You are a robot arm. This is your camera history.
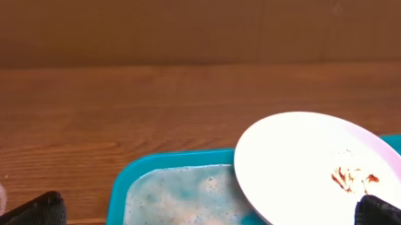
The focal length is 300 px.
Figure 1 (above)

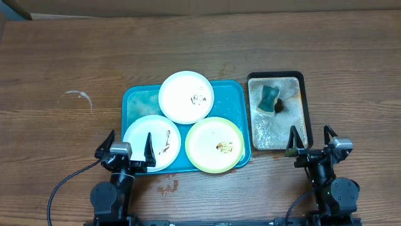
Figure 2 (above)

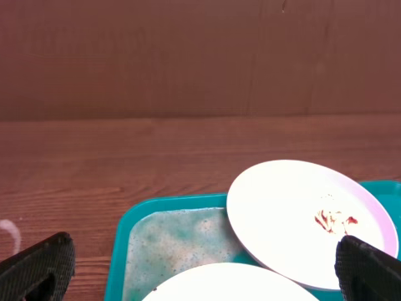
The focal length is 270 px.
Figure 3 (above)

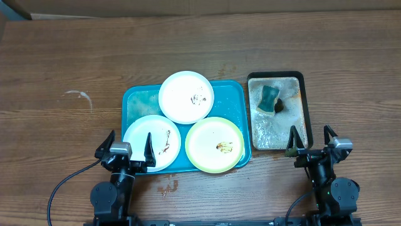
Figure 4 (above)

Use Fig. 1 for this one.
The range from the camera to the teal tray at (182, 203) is 12 inches.
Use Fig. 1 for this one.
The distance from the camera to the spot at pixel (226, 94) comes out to 20 inches.
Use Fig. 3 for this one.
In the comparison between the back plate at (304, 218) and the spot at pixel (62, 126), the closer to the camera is the back plate at (304, 218).
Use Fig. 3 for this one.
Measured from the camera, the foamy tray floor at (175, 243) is 12 inches away.
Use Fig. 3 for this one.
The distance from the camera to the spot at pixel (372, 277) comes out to 3 inches.
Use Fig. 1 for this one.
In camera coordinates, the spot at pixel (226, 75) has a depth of 23 inches.
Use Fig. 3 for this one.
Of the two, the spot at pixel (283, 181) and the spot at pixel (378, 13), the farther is the spot at pixel (378, 13).
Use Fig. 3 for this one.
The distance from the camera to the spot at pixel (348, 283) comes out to 3 inches.
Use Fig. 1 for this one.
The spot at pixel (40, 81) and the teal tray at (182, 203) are 16 inches apart.
